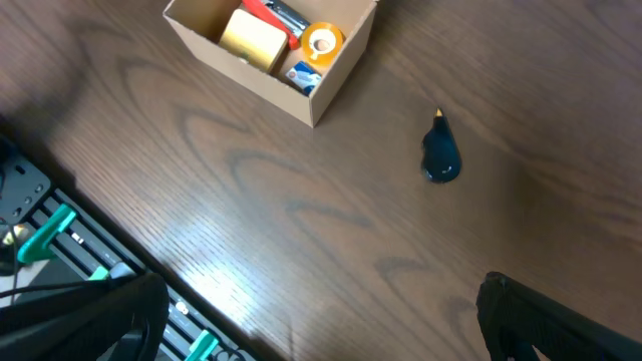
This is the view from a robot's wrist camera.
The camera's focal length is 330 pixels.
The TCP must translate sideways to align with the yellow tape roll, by 0.003 m to the right.
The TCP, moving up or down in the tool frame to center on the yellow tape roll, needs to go 0.062 m up.
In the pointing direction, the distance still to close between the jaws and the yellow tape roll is 0.399 m.
